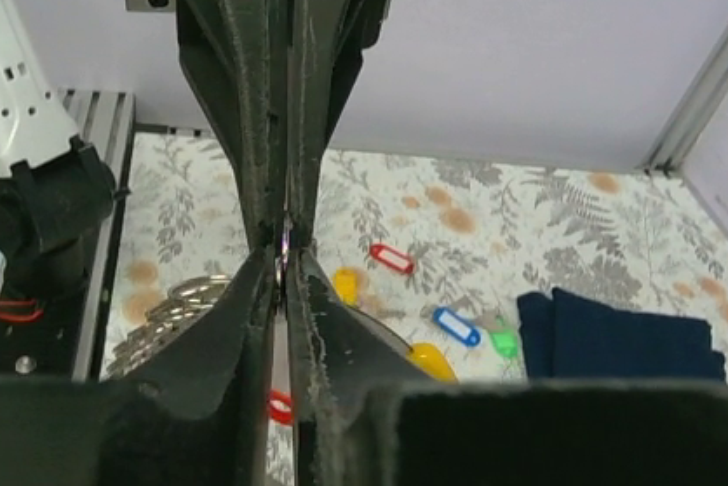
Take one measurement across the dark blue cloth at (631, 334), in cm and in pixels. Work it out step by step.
Physical size ≈ 17.3 cm
Endpoints: (521, 333), (710, 336)
Size in pixels = √((710 - 521)² + (336 - 333)²) = 189 px
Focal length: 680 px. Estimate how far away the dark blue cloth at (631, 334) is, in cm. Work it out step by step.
Depth = focal length × physical size / size in pixels = 680 × 17.3 / 189 = 62.2 cm
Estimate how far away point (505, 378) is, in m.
0.598
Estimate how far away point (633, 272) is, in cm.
73.4
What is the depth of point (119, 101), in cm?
81.8
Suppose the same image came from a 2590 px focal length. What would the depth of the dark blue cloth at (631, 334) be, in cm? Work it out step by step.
Depth = focal length × physical size / size in pixels = 2590 × 17.3 / 189 = 237.1 cm
